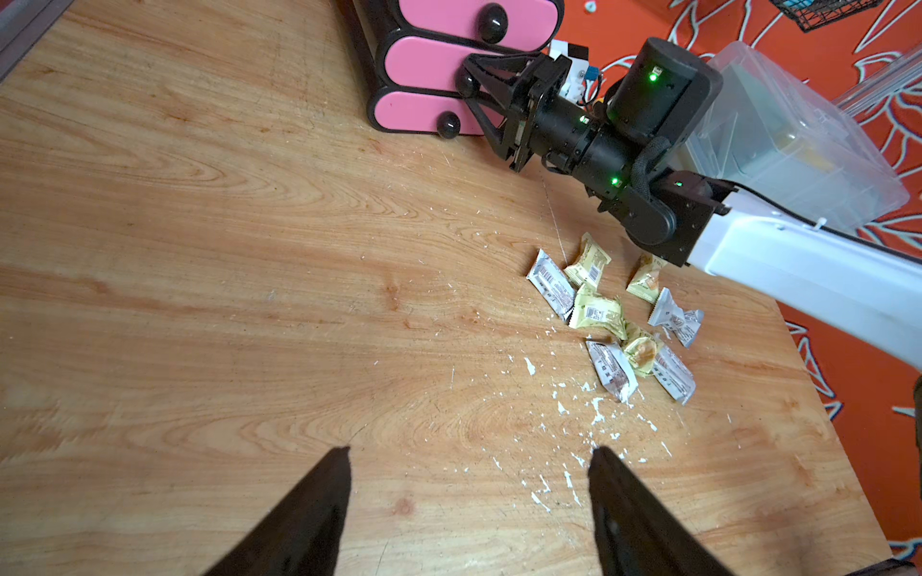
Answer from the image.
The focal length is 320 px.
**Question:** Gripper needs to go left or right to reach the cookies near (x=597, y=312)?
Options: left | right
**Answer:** right

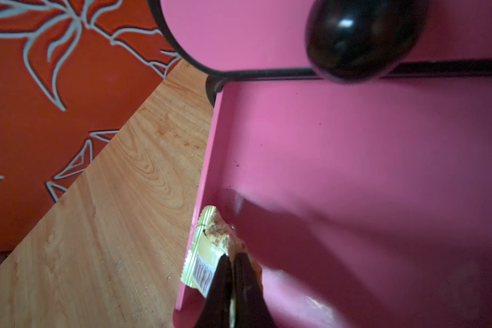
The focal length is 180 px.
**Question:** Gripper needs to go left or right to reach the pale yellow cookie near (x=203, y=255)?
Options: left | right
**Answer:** left

